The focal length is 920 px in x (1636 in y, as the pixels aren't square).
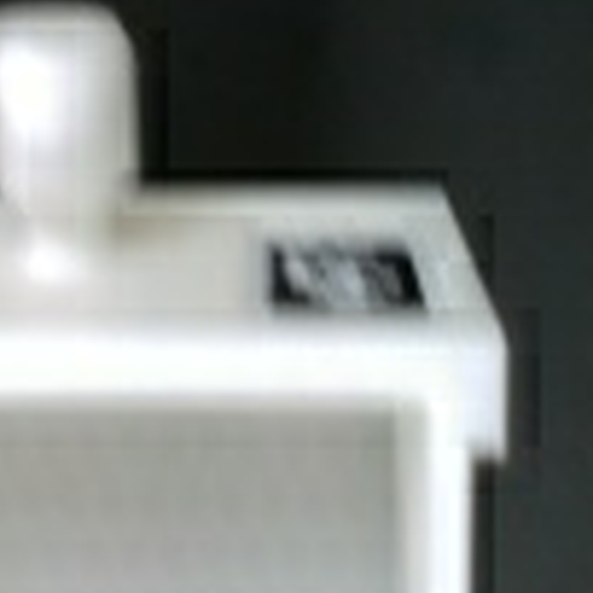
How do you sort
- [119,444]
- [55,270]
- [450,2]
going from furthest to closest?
[450,2] → [119,444] → [55,270]

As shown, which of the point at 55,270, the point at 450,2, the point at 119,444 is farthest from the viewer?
the point at 450,2

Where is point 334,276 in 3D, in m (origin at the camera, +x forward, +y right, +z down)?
(0.120, 0.005, -0.002)

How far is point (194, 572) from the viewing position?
0.150 metres

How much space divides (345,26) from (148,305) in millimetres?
84

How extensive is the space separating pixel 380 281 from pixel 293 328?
0.016 m

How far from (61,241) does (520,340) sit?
11.4cm

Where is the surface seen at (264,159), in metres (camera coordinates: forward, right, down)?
(0.191, -0.007, -0.016)

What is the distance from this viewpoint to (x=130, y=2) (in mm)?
183

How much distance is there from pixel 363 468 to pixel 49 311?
56 mm

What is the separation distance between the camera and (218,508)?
5.81 inches

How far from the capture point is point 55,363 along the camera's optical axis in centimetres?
10.6

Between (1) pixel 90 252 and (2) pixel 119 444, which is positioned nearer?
(1) pixel 90 252

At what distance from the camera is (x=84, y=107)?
0.372 feet

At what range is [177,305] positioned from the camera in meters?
0.112

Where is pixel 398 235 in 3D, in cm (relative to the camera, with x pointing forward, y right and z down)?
(13.2, 1.5, -0.5)

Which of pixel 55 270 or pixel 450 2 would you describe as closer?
pixel 55 270

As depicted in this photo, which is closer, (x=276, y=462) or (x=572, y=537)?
(x=276, y=462)

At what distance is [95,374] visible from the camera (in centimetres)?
10.5

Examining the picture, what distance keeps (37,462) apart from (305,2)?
75 millimetres

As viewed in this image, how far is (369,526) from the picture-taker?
14.8cm

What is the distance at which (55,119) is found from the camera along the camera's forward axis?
0.112 meters

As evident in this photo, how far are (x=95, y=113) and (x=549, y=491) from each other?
0.129 m
